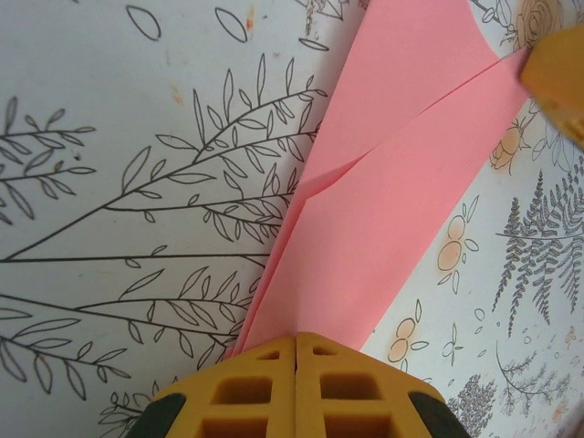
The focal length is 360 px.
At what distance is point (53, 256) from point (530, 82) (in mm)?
139

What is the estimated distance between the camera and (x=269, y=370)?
0.237ft

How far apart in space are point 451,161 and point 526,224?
2.62 inches

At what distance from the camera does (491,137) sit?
0.391ft

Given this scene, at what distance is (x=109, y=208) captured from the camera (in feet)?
0.21

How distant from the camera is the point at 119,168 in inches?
2.47

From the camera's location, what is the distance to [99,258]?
0.07 metres

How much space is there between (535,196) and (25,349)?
17.4 cm

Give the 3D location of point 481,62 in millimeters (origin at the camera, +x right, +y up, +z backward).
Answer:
(58, 47, -106)

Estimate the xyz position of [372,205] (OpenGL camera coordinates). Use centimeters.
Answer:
(2.2, 0.4, -9.6)

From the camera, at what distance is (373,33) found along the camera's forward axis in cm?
8.2

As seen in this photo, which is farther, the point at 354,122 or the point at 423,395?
the point at 354,122

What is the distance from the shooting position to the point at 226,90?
69 mm

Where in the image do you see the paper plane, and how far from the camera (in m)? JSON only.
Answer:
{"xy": [401, 164], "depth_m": 0.098}

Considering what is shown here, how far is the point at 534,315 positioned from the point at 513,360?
0.03 metres

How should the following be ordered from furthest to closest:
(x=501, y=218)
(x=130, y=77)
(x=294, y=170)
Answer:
(x=501, y=218) > (x=294, y=170) > (x=130, y=77)

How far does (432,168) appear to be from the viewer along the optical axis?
0.11 meters

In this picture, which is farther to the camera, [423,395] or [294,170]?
[294,170]
